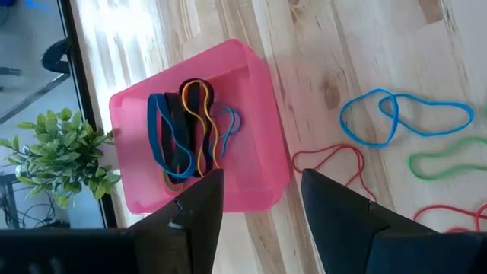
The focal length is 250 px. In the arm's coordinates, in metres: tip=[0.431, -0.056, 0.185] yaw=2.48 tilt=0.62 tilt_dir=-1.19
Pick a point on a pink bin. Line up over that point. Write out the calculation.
Pink bin: at (229, 65)
Where the gripper would land: (346, 148)
Offset right in the image: about -0.144 m
Offset up in the image: about 0.106 m
Image right, in the arm's axes = (cos(yaw), sin(yaw)) = (cos(2.48), sin(2.48)) = (-0.789, 0.614)
Image up, in the arm's axes = (-sin(yaw), cos(yaw)) = (-0.614, -0.789)
Move = offset right * image right + offset up * image up = -0.144 * (-0.789, 0.614) + 0.106 * (-0.614, -0.789) = (0.049, -0.172) m
Goal = tip + move = (0.431, -0.056) + (0.049, -0.172) = (0.480, -0.228) m
Length of the move = sqrt(0.049^2 + (-0.172)^2) = 0.179 m
Lined up already (within 0.02 m)? 0.179 >= 0.02, so no
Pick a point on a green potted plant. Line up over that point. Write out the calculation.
Green potted plant: at (56, 163)
Where the gripper would land: (346, 148)
Offset right in the image: about -0.361 m
Offset up in the image: about -0.025 m
Image right, in the arm's axes = (cos(yaw), sin(yaw)) = (cos(2.48), sin(2.48)) = (-0.789, 0.614)
Image up, in the arm's axes = (-sin(yaw), cos(yaw)) = (-0.614, -0.789)
Move = offset right * image right + offset up * image up = -0.361 * (-0.789, 0.614) + (-0.025) * (-0.614, -0.789) = (0.300, -0.202) m
Goal = tip + move = (0.431, -0.056) + (0.300, -0.202) = (0.731, -0.258) m
Length of the move = sqrt(0.300^2 + (-0.202)^2) = 0.362 m
Lined up already (within 0.02 m)? 0.362 >= 0.02, so no
